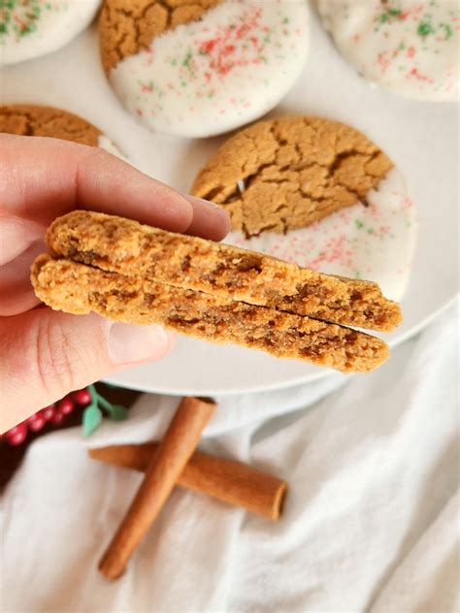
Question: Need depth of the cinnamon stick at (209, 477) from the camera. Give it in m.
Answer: 0.324 m.

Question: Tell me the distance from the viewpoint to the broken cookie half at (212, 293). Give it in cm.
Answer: 22.2 cm.

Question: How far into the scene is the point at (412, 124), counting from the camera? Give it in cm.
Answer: 31.4 cm.

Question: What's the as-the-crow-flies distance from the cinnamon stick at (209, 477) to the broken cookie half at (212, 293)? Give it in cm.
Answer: 11.9 cm.

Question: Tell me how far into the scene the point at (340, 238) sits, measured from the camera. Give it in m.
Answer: 0.301 m.

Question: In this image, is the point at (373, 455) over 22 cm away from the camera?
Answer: Yes.

